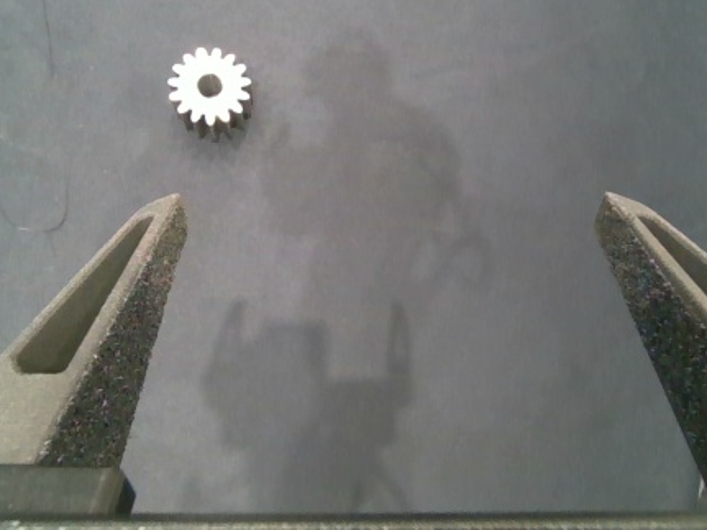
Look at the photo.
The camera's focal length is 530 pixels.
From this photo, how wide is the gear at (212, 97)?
That'd be about 1.8 inches.
